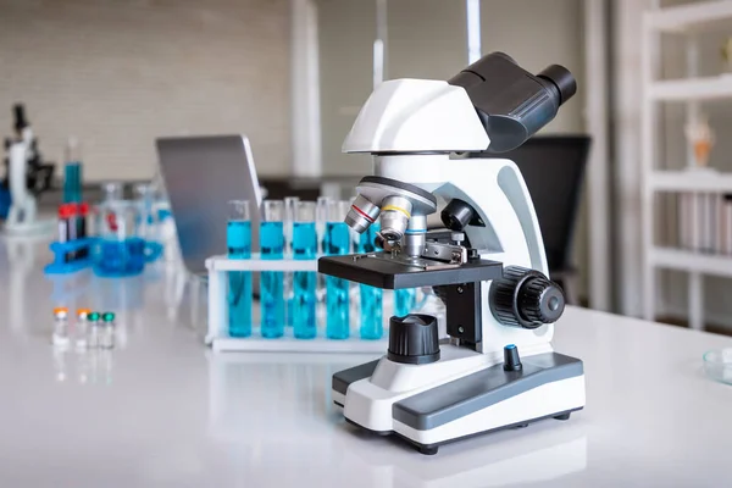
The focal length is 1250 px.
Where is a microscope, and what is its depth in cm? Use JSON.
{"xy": [458, 258], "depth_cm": 116.0}
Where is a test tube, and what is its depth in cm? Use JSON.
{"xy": [333, 282], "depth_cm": 143.8}
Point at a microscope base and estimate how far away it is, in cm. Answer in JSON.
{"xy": [462, 401], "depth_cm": 112.3}
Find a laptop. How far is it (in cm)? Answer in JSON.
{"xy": [208, 192], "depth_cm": 181.6}
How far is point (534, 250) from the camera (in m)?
1.234
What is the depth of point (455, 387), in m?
1.150
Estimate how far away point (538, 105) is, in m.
1.176
